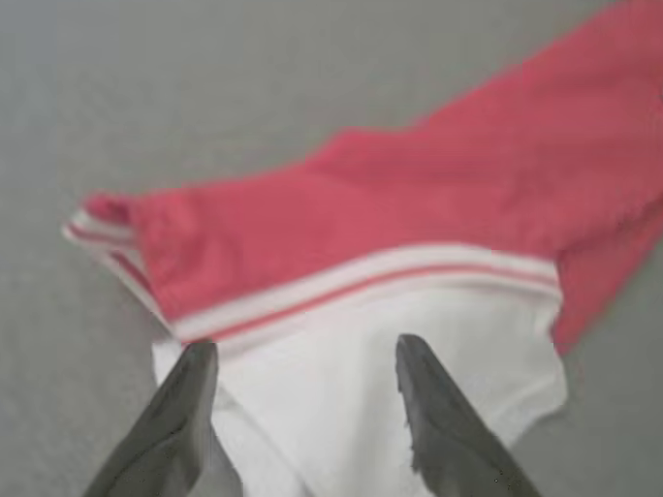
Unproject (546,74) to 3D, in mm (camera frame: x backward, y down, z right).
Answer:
(-297, -101, 125)

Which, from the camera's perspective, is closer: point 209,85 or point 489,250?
point 489,250

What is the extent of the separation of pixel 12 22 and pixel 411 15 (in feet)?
0.728

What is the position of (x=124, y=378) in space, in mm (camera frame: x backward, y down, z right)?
(-159, 46, -73)

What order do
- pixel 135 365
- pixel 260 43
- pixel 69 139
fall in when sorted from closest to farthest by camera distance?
pixel 135 365, pixel 69 139, pixel 260 43

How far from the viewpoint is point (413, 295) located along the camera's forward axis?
0.191 m

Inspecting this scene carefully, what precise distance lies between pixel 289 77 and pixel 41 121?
0.393ft

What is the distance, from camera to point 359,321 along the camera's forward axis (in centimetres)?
18.1

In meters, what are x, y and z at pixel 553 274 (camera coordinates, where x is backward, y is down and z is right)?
(-0.221, 0.012, 0.101)

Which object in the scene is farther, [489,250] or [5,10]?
[5,10]

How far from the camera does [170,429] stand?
0.245 ft

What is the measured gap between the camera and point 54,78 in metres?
0.223

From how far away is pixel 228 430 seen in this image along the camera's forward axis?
152 millimetres

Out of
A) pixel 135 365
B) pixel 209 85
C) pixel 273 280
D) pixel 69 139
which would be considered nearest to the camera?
pixel 135 365

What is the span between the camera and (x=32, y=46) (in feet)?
0.765

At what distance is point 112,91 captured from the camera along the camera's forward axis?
0.741 ft

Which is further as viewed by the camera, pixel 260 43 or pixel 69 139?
pixel 260 43

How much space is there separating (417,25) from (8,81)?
0.225m

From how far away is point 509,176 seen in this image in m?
0.245

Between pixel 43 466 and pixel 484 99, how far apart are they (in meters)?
0.270

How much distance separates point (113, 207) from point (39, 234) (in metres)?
0.038

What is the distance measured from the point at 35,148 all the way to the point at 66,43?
7.1 centimetres

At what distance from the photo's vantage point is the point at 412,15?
310 millimetres
